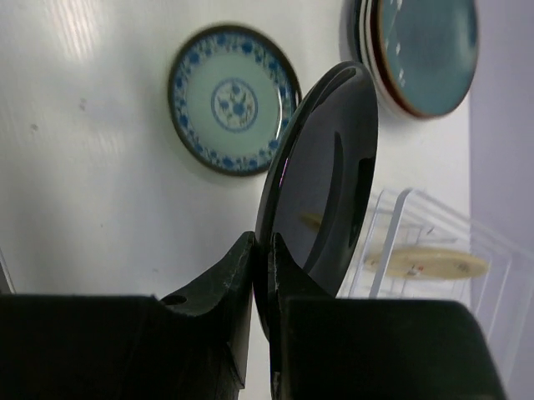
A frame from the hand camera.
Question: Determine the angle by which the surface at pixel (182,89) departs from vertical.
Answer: 65°

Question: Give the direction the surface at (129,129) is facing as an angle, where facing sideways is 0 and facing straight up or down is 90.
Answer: 90°

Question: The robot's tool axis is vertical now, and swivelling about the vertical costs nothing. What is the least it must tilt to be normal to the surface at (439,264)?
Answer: 62°

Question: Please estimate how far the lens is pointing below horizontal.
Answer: 58°

